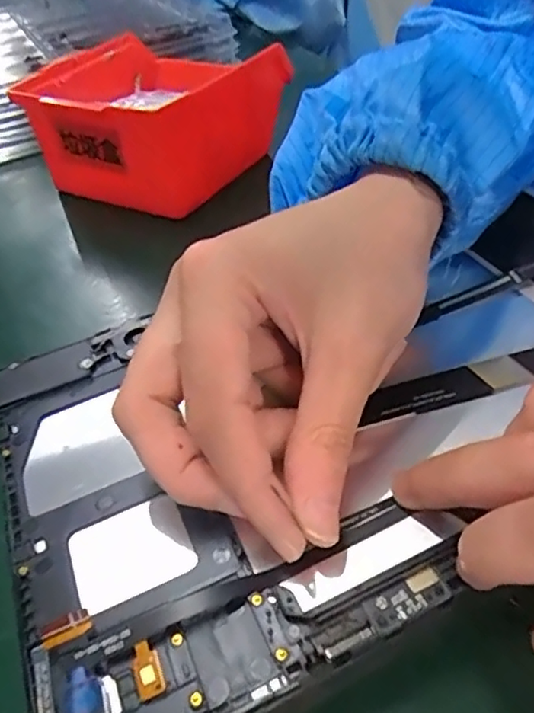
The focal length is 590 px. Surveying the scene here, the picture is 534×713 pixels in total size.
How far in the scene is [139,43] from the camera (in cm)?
42.1

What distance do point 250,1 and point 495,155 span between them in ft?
1.653

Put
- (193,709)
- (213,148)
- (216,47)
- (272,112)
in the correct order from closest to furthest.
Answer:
(193,709) < (213,148) < (272,112) < (216,47)

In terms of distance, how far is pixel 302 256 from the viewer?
0.166 metres

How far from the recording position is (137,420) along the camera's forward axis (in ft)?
0.550

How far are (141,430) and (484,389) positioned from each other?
11.1 cm

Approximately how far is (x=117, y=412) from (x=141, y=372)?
0.045 feet

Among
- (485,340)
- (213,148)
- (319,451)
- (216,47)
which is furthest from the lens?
(216,47)

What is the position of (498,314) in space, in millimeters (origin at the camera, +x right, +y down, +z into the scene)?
(93, -17, 236)

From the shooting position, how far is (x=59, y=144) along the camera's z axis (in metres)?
0.361

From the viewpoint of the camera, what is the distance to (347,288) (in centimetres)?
16.8

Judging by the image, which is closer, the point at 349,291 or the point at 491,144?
the point at 349,291

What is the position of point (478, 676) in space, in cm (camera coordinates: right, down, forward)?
(5.4, 8.3, 15.3)

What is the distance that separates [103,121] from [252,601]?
10.91 inches

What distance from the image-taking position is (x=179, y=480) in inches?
6.41

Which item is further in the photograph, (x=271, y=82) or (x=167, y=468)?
(x=271, y=82)

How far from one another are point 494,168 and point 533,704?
0.535 feet

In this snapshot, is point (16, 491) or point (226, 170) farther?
point (226, 170)

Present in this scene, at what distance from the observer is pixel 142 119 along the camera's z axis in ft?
1.040

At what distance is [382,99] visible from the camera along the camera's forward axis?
0.207m

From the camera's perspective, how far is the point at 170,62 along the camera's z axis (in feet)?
1.453

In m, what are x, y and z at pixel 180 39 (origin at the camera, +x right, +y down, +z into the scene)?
(-0.067, -0.246, 0.457)

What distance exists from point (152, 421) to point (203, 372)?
0.084 feet
